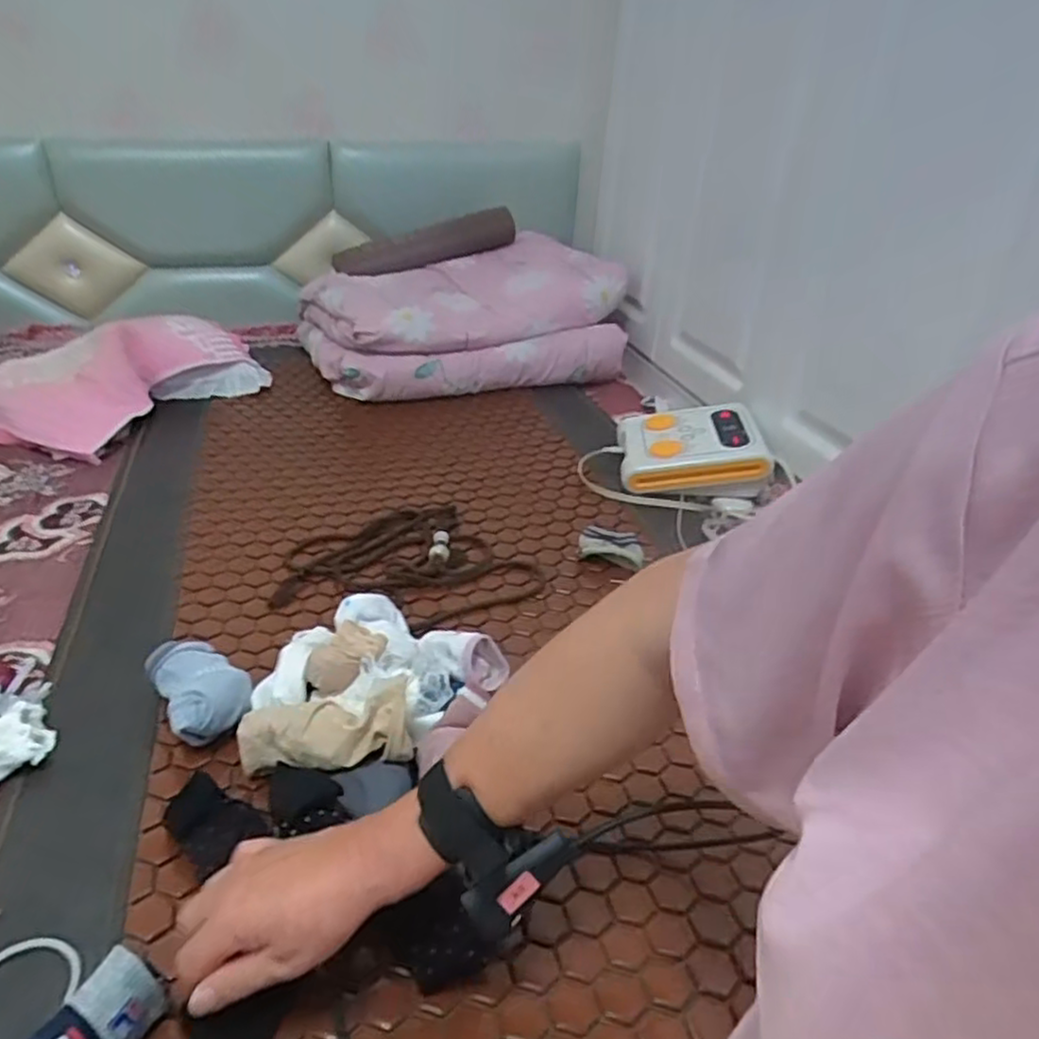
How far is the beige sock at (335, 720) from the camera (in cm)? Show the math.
Endpoints: (236, 742), (408, 717)
True span ≈ 13.8 cm
Span in the image = √((408 - 236)² + (742 - 717)²) = 174 px
Focal length ≈ 720 px
Depth = focal length · true span / span in the image = 720 · 13.8 / 174 = 57.1 cm
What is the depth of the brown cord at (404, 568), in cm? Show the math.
Endpoints: (270, 607), (545, 580)
True span ≈ 33.0 cm
Span in the image = √((545 - 270)² + (607 - 580)²) = 276 px
Depth = focal length · true span / span in the image = 720 · 33.0 / 276 = 86.1 cm
